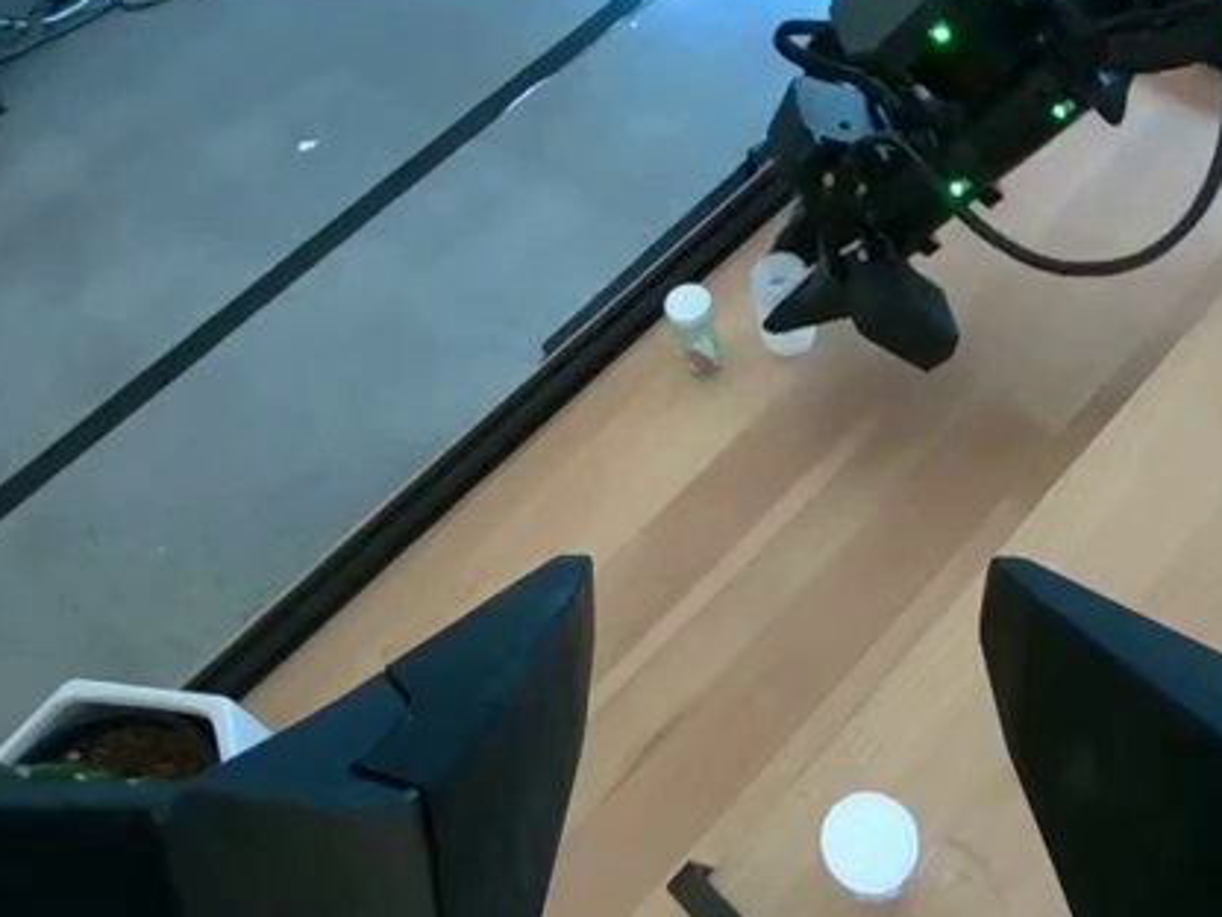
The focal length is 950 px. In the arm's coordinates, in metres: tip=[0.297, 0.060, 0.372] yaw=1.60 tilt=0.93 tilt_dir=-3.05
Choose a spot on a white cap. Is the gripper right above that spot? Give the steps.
White cap: pixel (870, 833)
Where the gripper would land: (802, 905)
Gap right in the image ≈ 0.019 m
Gap up in the image ≈ 0.009 m
Image right, in the arm's axes = (cos(yaw), sin(yaw)) = (cos(1.60), sin(1.60)) = (-0.029, 1.000)
Image up, in the arm's axes = (-sin(yaw), cos(yaw)) = (-1.000, -0.029)
Move = gap right × image right + gap up × image up = 0.019 × (-0.029, 1.000) + 0.009 × (-1.000, -0.029) = (-0.010, 0.019) m
Target = tip + move = (0.297, 0.060) + (-0.010, 0.019) = (0.287, 0.079) m
Distance to move = √((-0.010)² + 0.019²) = 0.021 m
Lined up (within 0.02 m)? 0.021 ≥ 0.02, so no
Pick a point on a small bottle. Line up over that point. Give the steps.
Small bottle: pixel (685, 304)
Where the gripper would land: (802, 905)
Gap right in the image ≈ -0.048 m
Gap up in the image ≈ 0.325 m
Image right, in the arm's axes = (cos(yaw), sin(yaw)) = (cos(1.60), sin(1.60)) = (-0.029, 1.000)
Image up, in the arm's axes = (-sin(yaw), cos(yaw)) = (-1.000, -0.029)
Move = gap right × image right + gap up × image up = -0.048 × (-0.029, 1.000) + 0.325 × (-1.000, -0.029) = (-0.324, -0.057) m
Target = tip + move = (0.297, 0.060) + (-0.324, -0.057) = (-0.027, 0.003) m
Distance to move = √((-0.324)² + (-0.057)²) = 0.329 m
Lined up already (within 0.02 m)? 0.329 ≥ 0.02, so no
